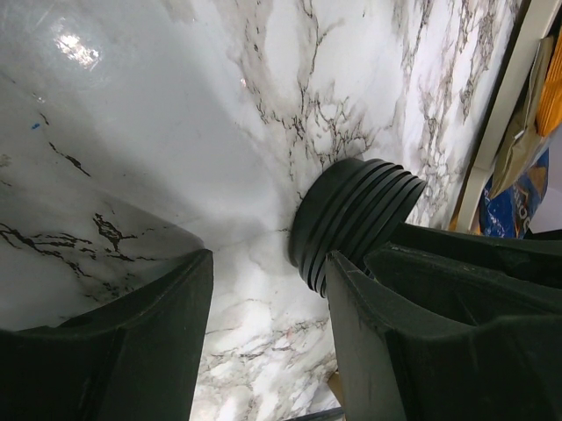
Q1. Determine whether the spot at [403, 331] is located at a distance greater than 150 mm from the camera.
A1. nope

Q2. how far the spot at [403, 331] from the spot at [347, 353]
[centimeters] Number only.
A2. 4.3

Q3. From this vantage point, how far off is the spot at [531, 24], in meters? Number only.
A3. 0.340

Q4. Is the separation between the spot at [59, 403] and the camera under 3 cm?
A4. nope

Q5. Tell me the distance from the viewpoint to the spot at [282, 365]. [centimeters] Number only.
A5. 29.0

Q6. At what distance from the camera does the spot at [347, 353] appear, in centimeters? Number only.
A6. 10.1

